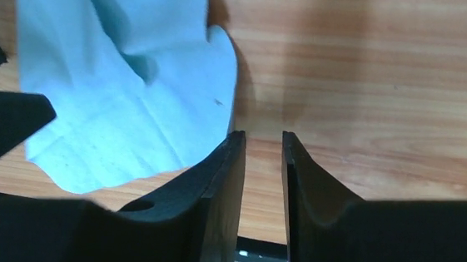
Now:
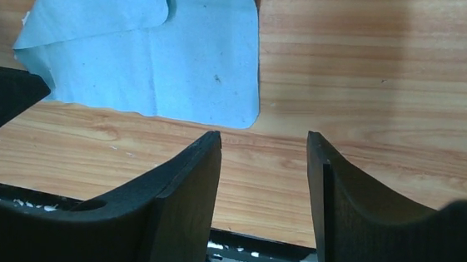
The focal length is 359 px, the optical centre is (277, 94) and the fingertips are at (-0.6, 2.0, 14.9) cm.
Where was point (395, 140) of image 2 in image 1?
[402, 147]
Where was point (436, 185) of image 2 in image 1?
[439, 190]
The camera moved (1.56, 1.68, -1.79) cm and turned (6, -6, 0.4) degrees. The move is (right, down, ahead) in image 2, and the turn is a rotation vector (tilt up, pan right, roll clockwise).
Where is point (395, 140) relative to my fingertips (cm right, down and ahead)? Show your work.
In image 1: (402, 147)
Lens distortion: small
Without the rotation = (402, 147) rotated by (-6, 6, -0.4) degrees = (450, 188)
Shift in x = 450 − 395 = 55 px
Pixels from centre = 450 − 277 = 173 px
Depth = (focal length × move right − pixels from centre × move ahead) ÷ shift = (359 × 1.56 − 173 × (-1.79)) ÷ 55 = (560.04 − (-309.67)) ÷ 55 = 869.71 ÷ 55 = 15.8 cm
Right of the camera = (x − centre x) × depth ÷ focal length = (395 − 277) × 15.8 ÷ 359 = 5.2 cm
Down from the camera = (y − centre y) × depth ÷ focal length = (140 − 94) × 15.8 ÷ 359 = 2.0 cm
From the fingertips = (right, down, depth) − fingertips = (5.2, 2.0, 15.8) − (-0.6, 2.0, 14.9) = (5.8, 0.0, 0.9) cm
Would the fingertips close on that exact spot? no
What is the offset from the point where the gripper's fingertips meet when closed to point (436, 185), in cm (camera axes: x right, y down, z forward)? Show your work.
In image 1: (439, 190)
Lens distortion: small
Without the rotation = (439, 190) rotated by (-6, 6, -0.4) degrees = (495, 237)
Shift in x = 495 − 436 = 59 px
Pixels from centre = 495 − 277 = 218 px
Depth = (focal length × move right − pixels from centre × move ahead) ÷ shift = (359 × 1.56 − 218 × (-1.79)) ÷ 59 = (560.04 − (-390.22)) ÷ 59 = 950.26 ÷ 59 = 16.1 cm
Right of the camera = (x − centre x) × depth ÷ focal length = (436 − 277) × 16.1 ÷ 359 = 7.1 cm
Down from the camera = (y − centre y) × depth ÷ focal length = (185 − 94) × 16.1 ÷ 359 = 4.1 cm
From the fingertips = (right, down, depth) − fingertips = (7.1, 4.1, 16.1) − (-0.6, 2.0, 14.9) = (7.7, 2.1, 1.2) cm
Would the fingertips close on that exact spot? no
